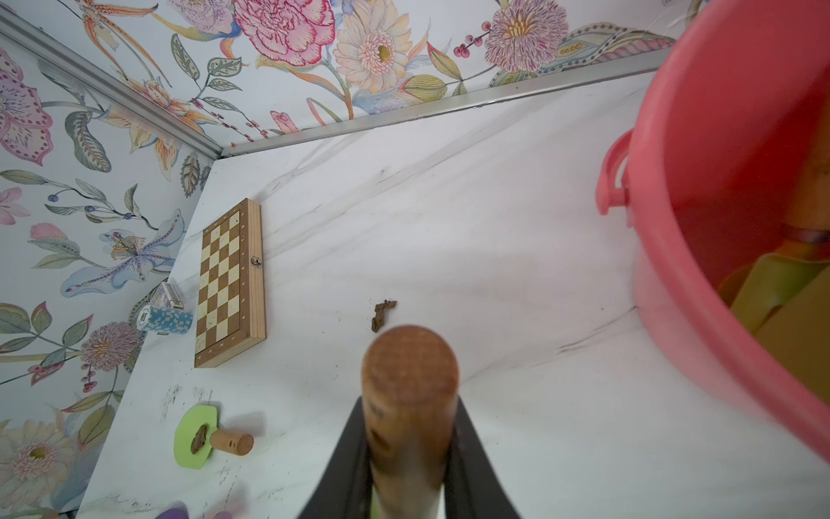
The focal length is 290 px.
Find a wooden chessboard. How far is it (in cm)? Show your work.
Pixel: (231, 287)
Edge pixels: (229, 358), (236, 205)
Span in the image = sqrt((236 - 229)^2 + (358 - 205)^2) = 153 px
Physical span ≈ 24.5 cm
Distance from the camera = focal length * physical span / span in the image = 290 * 24.5 / 153 = 46.4 cm
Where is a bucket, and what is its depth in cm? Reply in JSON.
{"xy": [713, 148], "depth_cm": 18.0}
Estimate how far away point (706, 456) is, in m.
0.20
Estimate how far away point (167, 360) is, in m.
0.53
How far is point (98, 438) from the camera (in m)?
0.58
